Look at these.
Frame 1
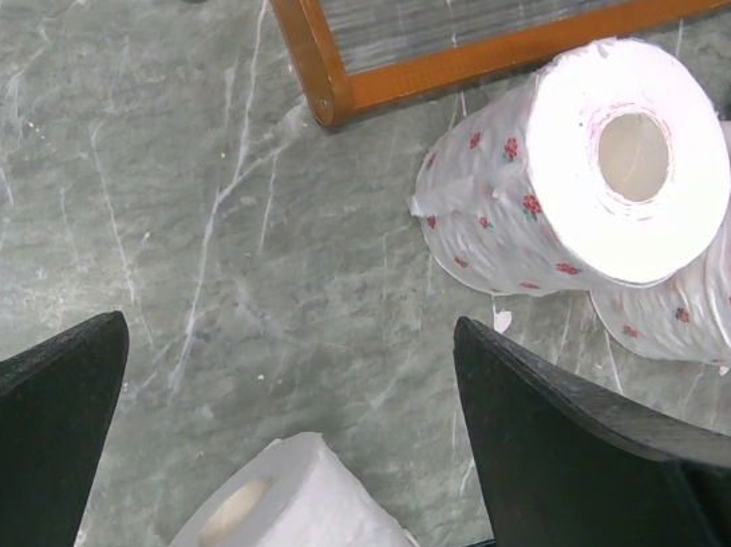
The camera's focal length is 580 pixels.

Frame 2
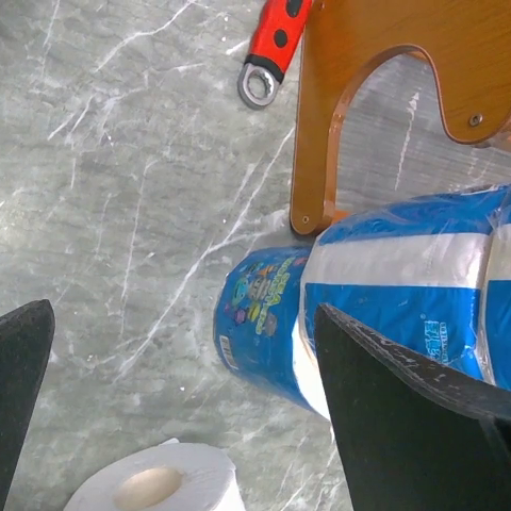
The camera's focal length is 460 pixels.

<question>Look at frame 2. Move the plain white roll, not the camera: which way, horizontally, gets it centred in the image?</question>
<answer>right</answer>
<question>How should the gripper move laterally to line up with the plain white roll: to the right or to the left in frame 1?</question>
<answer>right</answer>
